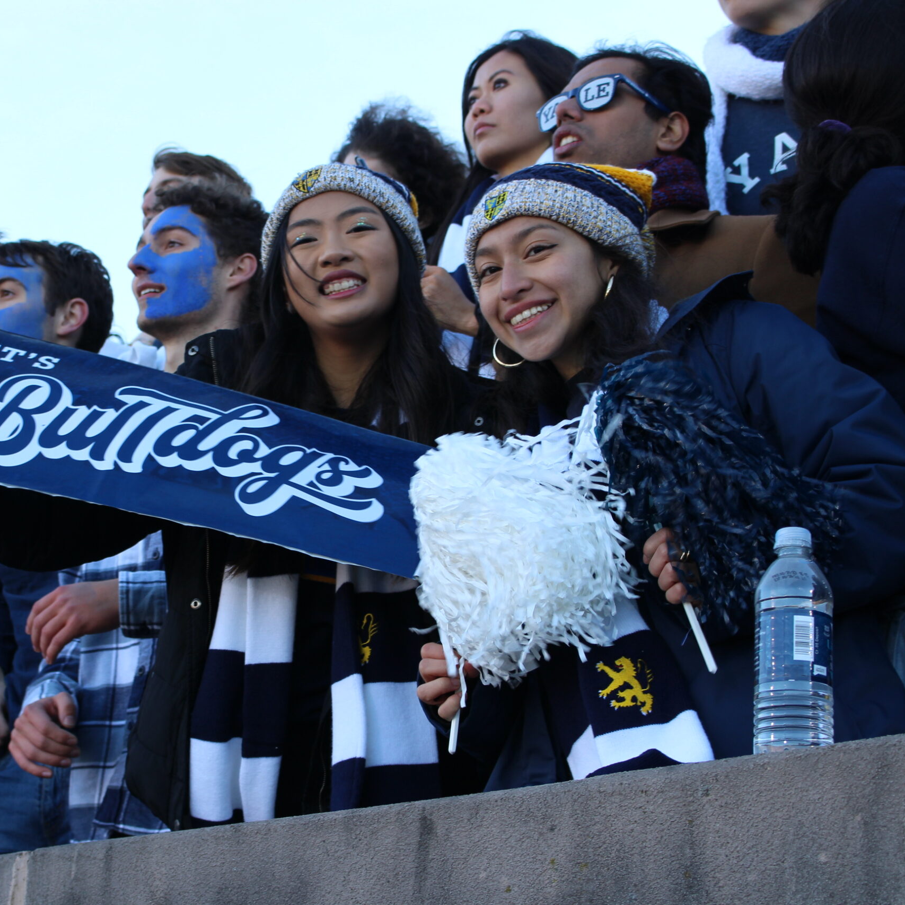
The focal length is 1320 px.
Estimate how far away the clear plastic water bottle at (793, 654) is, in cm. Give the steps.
Endpoints: (793, 526), (793, 748)
Physical span ≈ 35.1 cm
Span in pixels = 748 - 526 = 222 px
Distance from the camera = focal length × physical span / span in pixels = 1320 × 35.1 / 222 = 208.7 cm
